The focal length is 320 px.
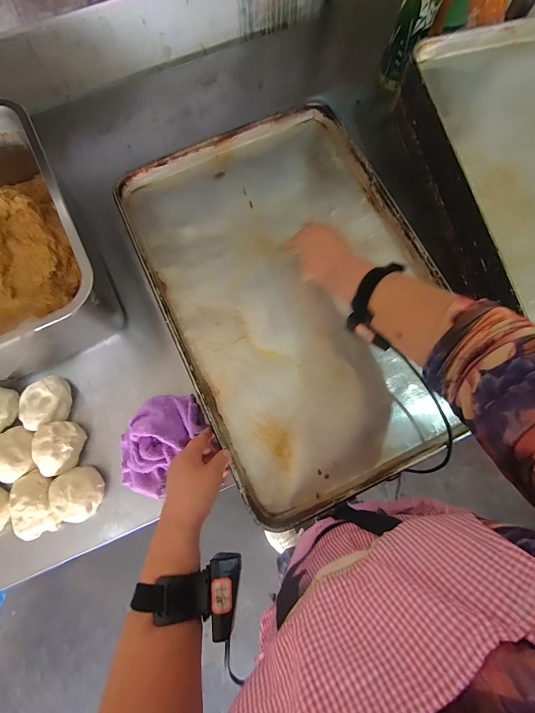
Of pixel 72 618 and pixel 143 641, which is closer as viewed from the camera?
pixel 143 641

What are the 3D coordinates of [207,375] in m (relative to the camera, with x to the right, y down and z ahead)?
(-0.090, 0.029, 0.486)

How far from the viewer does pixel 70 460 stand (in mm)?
468

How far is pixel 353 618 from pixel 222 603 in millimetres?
156

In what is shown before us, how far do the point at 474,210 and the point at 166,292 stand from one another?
1.552 ft

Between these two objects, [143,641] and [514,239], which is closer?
[143,641]

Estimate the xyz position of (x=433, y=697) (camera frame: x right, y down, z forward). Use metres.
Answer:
(0.086, 0.176, 0.165)

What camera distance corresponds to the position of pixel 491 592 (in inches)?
7.07

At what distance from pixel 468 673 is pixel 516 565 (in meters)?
0.060

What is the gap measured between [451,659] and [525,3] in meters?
0.912

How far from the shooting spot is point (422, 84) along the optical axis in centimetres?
49.7

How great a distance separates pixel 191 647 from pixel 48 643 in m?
1.279

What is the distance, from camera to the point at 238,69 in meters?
0.642

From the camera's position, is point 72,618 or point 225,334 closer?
point 225,334

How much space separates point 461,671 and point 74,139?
0.876m

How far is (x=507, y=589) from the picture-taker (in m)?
0.174

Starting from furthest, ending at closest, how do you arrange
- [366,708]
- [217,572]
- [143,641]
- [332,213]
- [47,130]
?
[47,130] → [332,213] → [217,572] → [143,641] → [366,708]

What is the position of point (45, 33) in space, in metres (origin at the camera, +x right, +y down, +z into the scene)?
(-0.385, -0.560, 0.556)

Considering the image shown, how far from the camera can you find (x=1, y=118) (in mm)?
463

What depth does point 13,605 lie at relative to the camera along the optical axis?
45.07 inches

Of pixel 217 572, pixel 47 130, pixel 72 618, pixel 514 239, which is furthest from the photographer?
pixel 72 618

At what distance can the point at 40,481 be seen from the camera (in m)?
0.463

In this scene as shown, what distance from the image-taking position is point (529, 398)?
0.743ft
